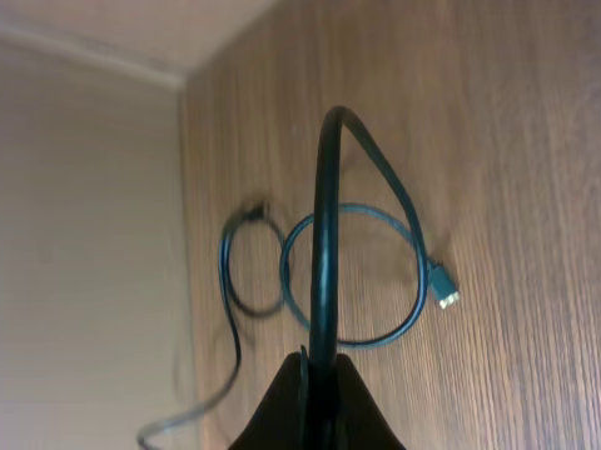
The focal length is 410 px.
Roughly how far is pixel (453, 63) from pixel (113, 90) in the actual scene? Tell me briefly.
About 39.9 cm, straight-line.
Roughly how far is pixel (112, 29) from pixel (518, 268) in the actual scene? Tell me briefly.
About 44.0 cm, straight-line.
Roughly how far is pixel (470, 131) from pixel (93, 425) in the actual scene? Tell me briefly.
About 45.8 cm, straight-line.
